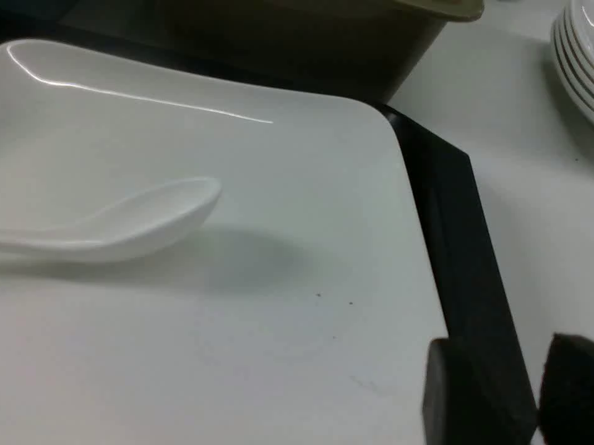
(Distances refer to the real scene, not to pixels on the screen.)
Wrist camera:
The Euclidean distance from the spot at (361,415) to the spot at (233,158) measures 0.163 m.
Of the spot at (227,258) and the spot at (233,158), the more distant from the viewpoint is the spot at (233,158).
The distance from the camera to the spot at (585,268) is 0.320 m.
